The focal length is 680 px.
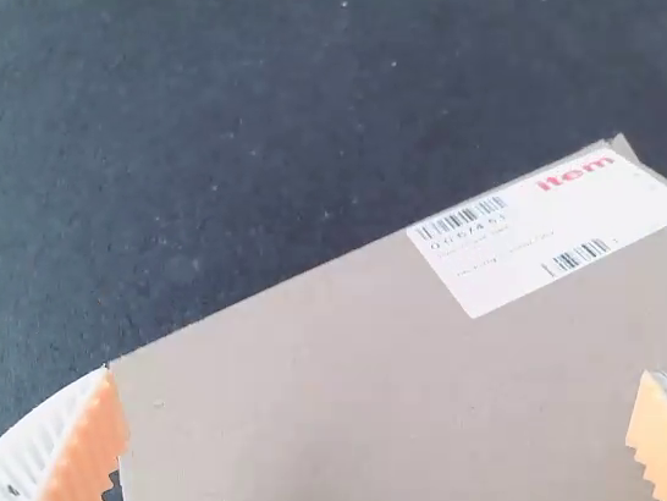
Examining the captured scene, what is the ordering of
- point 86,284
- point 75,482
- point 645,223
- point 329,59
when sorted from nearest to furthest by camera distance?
point 75,482
point 645,223
point 86,284
point 329,59

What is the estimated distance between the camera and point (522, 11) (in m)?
0.315

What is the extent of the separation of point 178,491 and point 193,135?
0.604 feet

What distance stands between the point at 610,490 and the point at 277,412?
85 millimetres

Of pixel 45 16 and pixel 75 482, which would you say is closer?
pixel 75 482

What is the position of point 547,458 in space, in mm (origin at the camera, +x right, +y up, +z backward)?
(49, -48, -144)

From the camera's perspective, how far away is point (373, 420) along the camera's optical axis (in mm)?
161

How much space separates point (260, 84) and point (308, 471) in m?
0.202

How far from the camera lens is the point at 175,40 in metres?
0.318

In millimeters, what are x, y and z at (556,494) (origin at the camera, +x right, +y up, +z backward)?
(50, -55, -138)

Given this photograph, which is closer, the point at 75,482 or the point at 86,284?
the point at 75,482

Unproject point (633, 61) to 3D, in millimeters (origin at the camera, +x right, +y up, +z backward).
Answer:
(152, 99, -304)

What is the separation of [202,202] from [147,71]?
0.266 feet

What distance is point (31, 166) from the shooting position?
0.989 ft

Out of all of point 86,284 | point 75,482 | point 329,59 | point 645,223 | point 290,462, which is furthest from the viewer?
point 329,59

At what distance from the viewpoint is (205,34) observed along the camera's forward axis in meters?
0.318

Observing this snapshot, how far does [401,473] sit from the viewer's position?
15.0 cm

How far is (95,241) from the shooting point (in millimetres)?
288

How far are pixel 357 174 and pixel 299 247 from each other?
4.1cm

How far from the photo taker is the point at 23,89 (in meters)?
0.316

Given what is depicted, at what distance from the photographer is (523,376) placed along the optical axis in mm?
160

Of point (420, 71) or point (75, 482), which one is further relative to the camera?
point (420, 71)

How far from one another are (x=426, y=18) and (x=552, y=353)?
0.208 meters
